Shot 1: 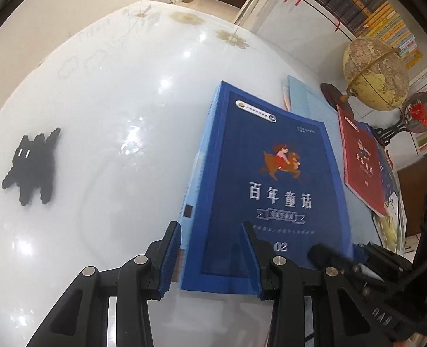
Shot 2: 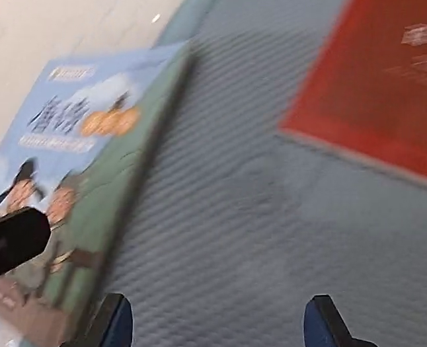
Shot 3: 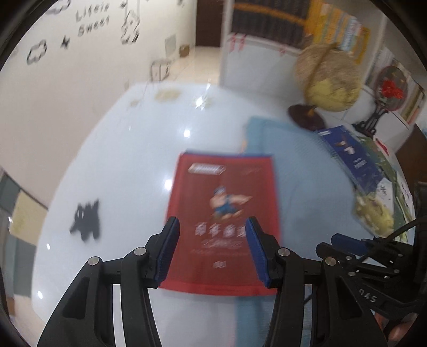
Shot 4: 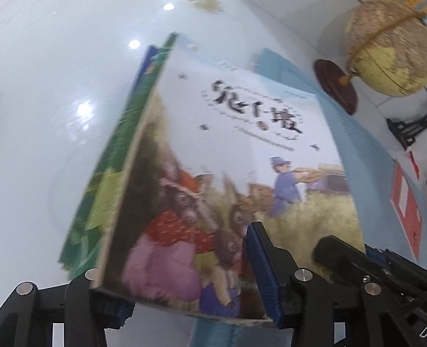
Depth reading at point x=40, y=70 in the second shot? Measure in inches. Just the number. 14.0
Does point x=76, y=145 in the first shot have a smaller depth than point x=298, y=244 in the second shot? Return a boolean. True
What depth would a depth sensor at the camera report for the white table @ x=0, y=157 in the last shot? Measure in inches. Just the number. 5.7
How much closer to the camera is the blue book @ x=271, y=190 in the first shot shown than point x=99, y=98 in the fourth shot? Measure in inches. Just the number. 2.1
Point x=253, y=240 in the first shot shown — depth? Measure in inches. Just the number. 3.6
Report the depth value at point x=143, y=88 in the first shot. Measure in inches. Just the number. 6.6
